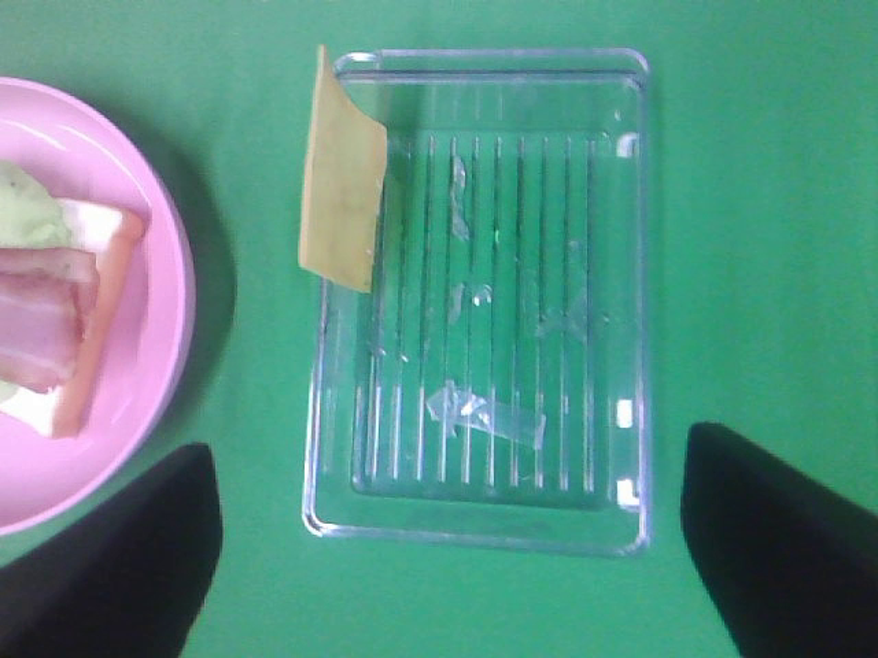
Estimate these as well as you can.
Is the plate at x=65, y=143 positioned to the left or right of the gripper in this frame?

Left

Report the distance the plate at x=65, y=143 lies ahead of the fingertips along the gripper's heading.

Approximately 252 mm

